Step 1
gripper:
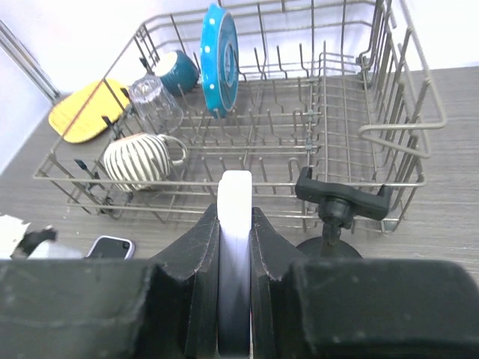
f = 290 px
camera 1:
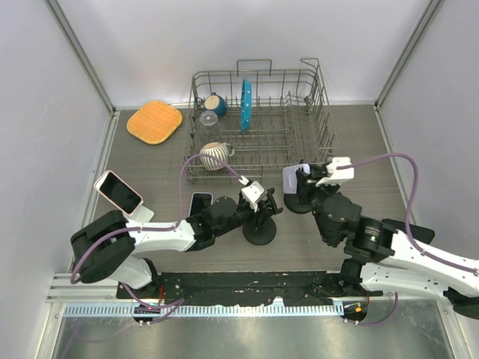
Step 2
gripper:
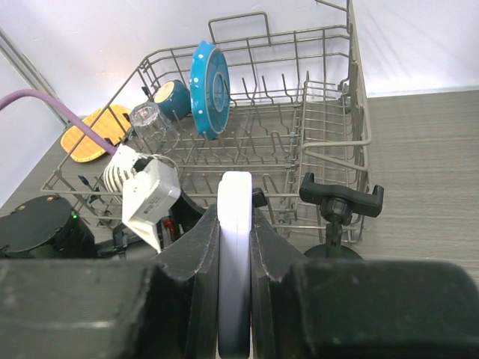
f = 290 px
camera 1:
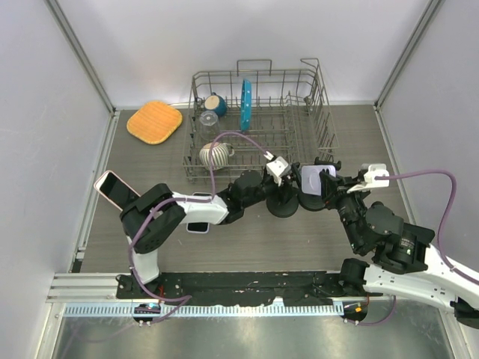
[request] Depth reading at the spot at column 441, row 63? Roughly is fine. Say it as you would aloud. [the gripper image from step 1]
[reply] twenty-four inches
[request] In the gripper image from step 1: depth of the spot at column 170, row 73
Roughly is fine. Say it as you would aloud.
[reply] twenty-two inches
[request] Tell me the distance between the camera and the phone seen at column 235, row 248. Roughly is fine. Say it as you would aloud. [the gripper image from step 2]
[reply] four inches
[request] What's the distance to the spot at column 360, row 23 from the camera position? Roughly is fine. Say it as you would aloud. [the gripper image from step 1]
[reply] twenty-three inches
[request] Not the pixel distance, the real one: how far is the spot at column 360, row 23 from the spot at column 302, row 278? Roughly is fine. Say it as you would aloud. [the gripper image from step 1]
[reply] twenty-seven inches
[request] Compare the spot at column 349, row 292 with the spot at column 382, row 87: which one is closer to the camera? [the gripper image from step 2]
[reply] the spot at column 349, row 292
